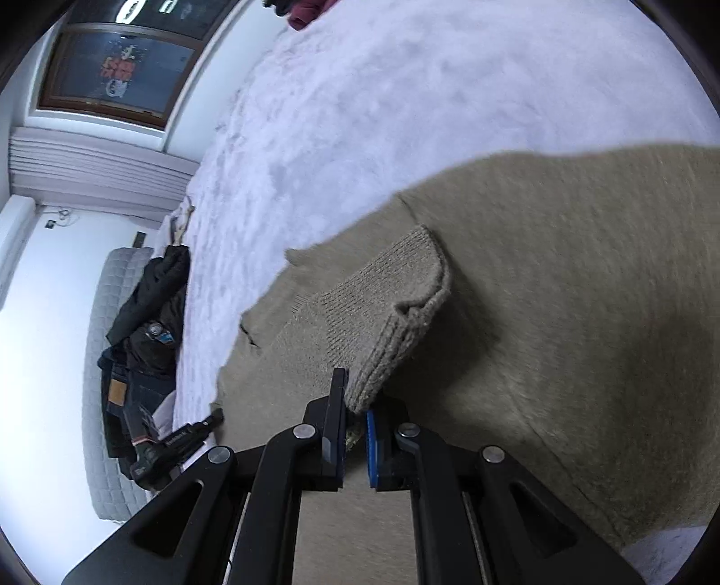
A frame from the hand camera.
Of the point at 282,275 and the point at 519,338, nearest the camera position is the point at 519,338.
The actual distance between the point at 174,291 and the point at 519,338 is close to 82.5 cm.
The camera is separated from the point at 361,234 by 16.5 cm.
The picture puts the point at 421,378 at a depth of 12.2 cm.
